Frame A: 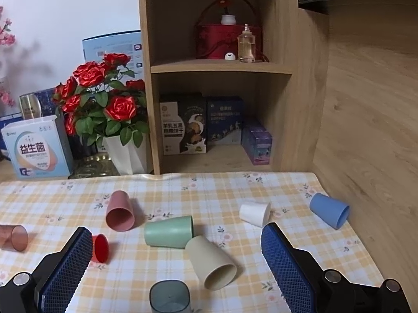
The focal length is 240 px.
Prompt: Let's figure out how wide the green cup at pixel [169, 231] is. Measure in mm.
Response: about 66 mm

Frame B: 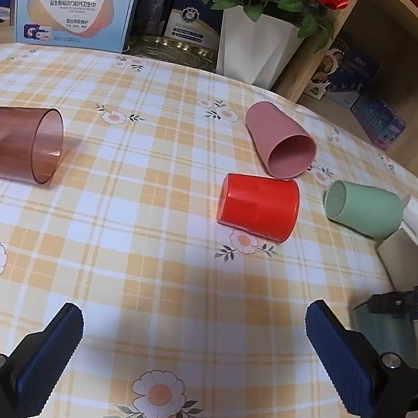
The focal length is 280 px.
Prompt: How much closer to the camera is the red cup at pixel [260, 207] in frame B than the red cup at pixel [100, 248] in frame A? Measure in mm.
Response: 239 mm

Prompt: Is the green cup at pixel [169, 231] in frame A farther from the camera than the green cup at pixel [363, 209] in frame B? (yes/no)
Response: yes

